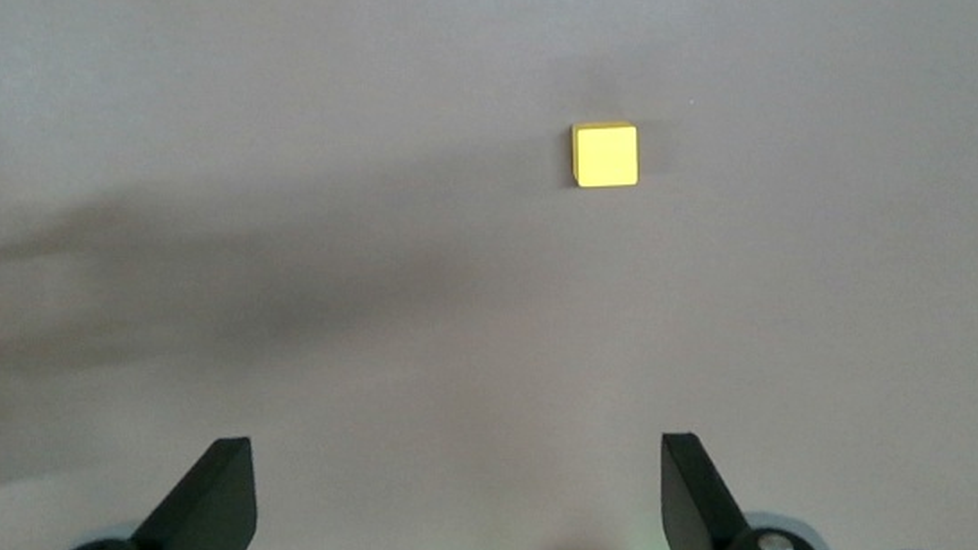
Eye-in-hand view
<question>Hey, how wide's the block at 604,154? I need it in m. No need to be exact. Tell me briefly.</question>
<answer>0.06m, roughly.</answer>
